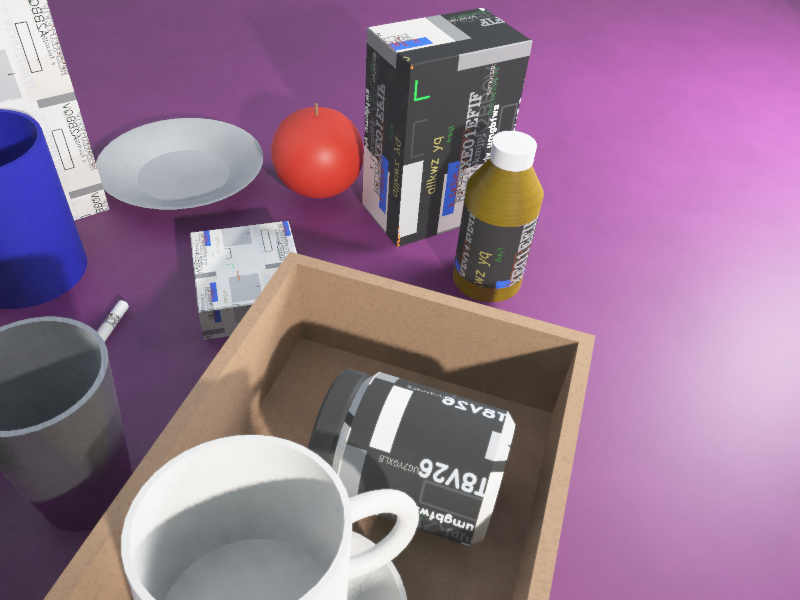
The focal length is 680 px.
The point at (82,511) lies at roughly 364 millimetres from the camera.
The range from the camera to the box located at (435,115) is 494 millimetres.
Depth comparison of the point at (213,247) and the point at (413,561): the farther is the point at (213,247).
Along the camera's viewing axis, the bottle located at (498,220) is 474 millimetres out.
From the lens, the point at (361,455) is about 349 millimetres away.
